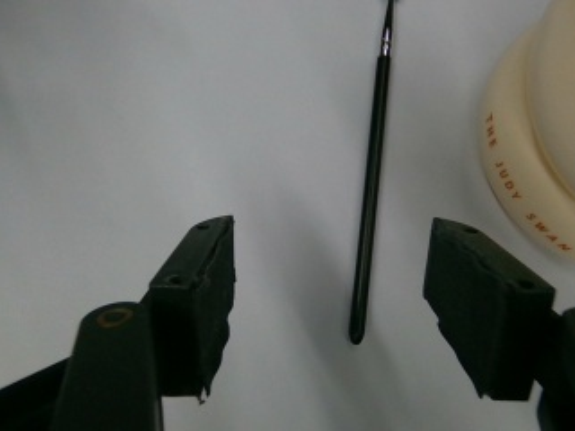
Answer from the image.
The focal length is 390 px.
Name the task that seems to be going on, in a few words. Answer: Picking up a thin black brush
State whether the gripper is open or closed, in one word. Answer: Open
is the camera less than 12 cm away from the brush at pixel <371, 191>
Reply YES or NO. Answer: NO
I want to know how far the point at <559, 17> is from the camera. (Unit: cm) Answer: 10.4 cm
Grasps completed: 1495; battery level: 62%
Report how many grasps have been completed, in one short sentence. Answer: 1495 grasps have been completed.
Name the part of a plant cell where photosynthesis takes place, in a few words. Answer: The chloroplast
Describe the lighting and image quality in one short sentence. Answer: The lighting is dim and greyish, and the image is slightly soft and grainy.
